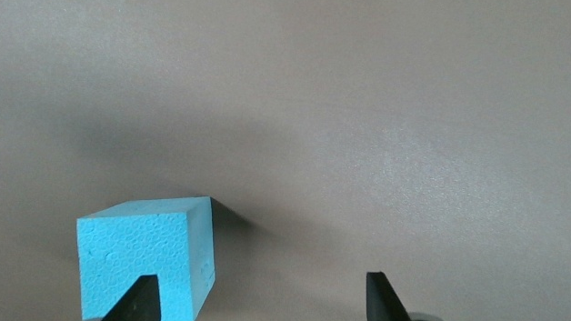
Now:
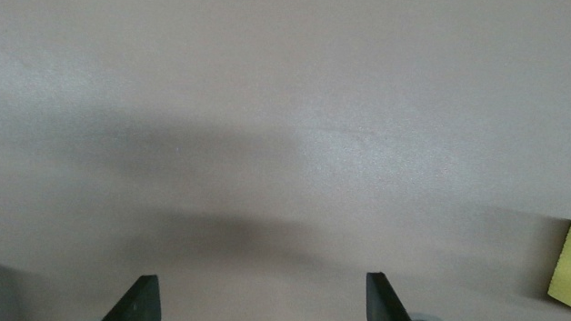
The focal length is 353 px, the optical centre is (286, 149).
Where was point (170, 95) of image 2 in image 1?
[442, 86]
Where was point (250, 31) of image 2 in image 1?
[535, 40]
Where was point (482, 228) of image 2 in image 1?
out of view
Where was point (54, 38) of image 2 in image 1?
[341, 5]
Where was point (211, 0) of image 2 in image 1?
[503, 1]
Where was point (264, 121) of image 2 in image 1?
[528, 132]
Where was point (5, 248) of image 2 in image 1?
[248, 199]
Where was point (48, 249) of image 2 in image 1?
[289, 210]
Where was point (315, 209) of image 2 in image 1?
[560, 231]
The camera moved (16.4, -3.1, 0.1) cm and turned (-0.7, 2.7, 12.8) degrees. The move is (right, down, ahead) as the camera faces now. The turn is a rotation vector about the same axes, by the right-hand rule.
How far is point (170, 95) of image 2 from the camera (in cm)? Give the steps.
Same point in image 1: (442, 86)
Lens distortion: small
With the camera's turn undone = (442, 86) rotated by (0.7, -2.7, -12.8) degrees = (405, 52)
Shift in x = 405 − 170 = 235 px
Pixels from centre = 405 − 286 = 119 px
Depth = (focal length × move right − pixels from centre × move ahead) ÷ shift = (353 × 16.4 − 119 × 0.1) ÷ 235 = (5789.2 − 11.9) ÷ 235 = 5777.3 ÷ 235 = 24.6 cm
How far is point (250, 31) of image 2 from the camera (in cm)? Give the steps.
Same point in image 1: (535, 40)
Lens distortion: small
With the camera's turn undone = (535, 40) rotated by (0.7, -2.7, -12.8) degrees = (482, -11)
Shift in x = 482 − 250 = 232 px
Pixels from centre = 482 − 286 = 196 px
Depth = (focal length × move right − pixels from centre × move ahead) ÷ shift = (353 × 16.4 − 196 × 0.1) ÷ 232 = (5789.2 − 19.6) ÷ 232 = 5769.6 ÷ 232 = 24.9 cm
